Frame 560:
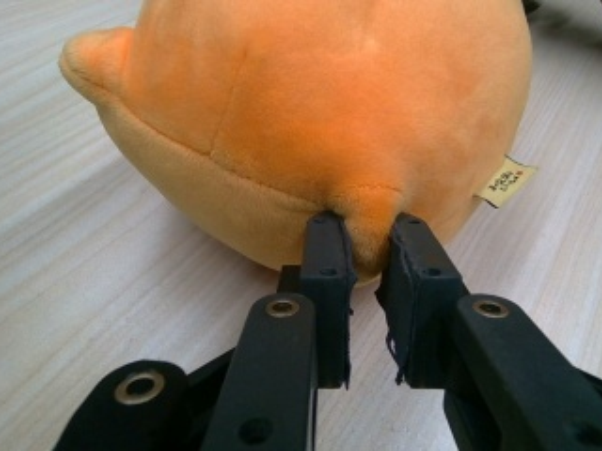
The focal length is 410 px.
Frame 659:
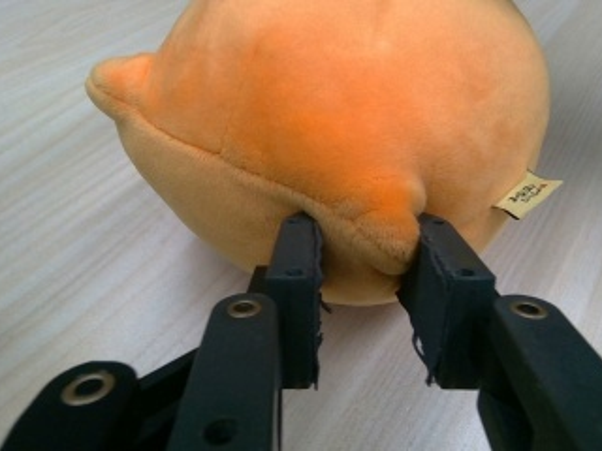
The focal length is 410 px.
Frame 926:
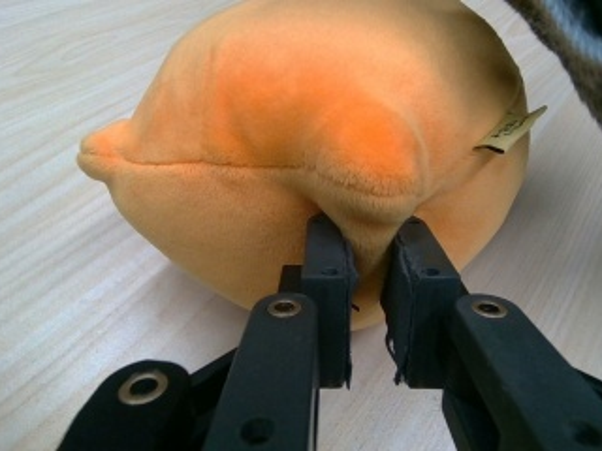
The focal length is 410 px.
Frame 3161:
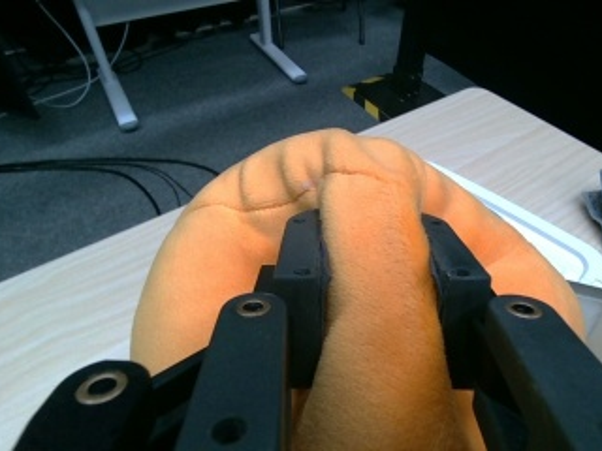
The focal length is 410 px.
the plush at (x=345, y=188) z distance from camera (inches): 4.1
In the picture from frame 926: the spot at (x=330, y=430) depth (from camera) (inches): 5.4
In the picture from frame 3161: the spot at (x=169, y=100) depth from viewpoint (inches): 70.0
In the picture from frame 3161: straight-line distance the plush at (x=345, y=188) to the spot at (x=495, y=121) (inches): 20.7
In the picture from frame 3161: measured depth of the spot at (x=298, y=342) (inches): 3.1
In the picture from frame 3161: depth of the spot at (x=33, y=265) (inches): 47.3
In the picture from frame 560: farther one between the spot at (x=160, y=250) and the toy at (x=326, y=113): spot at (x=160, y=250)
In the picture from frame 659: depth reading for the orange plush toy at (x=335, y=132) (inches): 3.9
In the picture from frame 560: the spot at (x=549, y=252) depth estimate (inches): 6.7
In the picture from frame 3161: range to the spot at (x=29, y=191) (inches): 55.7
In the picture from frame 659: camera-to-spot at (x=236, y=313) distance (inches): 2.8
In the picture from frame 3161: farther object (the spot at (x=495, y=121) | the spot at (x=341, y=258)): spot at (x=495, y=121)
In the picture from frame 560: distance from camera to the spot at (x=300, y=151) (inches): 3.6
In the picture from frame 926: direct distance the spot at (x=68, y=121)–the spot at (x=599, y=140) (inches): 12.1
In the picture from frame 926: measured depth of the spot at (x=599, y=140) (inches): 9.6
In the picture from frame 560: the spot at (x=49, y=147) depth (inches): 7.3
